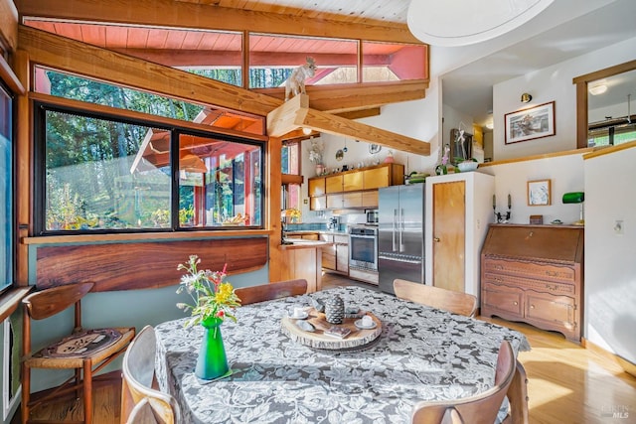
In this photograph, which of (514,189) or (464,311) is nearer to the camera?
(464,311)

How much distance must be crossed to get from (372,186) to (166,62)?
12.4ft

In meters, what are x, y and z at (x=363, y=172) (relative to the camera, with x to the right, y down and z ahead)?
(0.87, -0.77, 5.59)

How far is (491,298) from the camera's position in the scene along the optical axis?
3.55m

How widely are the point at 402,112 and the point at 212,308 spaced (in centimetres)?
502

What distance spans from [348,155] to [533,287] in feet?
13.5

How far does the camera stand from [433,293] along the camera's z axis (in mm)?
1748

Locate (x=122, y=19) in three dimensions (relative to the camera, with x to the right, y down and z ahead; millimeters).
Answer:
(-1551, -1531, 2305)

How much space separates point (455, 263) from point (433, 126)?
214 centimetres

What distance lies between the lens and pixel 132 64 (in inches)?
89.1

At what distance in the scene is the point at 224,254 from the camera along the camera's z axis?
272cm

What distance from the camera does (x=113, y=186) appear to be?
87.1 inches

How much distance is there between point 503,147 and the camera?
4465mm

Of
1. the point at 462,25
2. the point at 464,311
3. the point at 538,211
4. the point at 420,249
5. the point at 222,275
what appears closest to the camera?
the point at 222,275

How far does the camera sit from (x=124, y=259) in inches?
86.3

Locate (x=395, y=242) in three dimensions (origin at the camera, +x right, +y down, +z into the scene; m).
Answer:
(1.24, 0.50, 4.69)

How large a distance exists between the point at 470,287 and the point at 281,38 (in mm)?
3747

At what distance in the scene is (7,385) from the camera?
5.42 feet

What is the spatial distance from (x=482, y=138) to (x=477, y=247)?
3834 millimetres

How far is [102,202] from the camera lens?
2.17 metres

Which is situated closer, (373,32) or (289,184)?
(373,32)

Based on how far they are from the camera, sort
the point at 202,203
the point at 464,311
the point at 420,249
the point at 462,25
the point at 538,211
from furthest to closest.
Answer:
the point at 420,249, the point at 538,211, the point at 202,203, the point at 464,311, the point at 462,25

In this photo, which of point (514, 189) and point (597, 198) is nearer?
point (597, 198)
